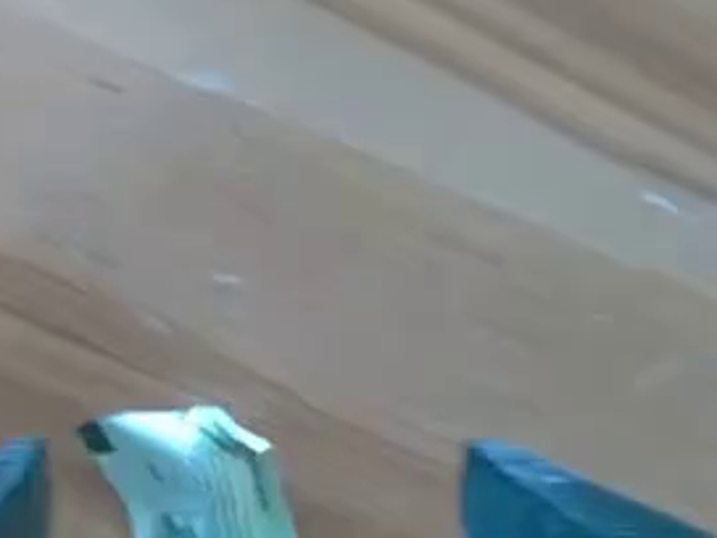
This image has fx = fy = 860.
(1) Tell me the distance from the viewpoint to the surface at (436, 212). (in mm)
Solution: 129 mm.
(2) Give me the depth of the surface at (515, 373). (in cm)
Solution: 13.4 cm.
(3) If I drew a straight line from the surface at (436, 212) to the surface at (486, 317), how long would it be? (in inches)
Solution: 0.7 in.
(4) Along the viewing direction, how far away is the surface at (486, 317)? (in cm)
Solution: 13.2 cm.
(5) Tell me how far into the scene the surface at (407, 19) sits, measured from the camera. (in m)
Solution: 0.124 m.
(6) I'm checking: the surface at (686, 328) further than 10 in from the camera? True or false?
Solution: False.
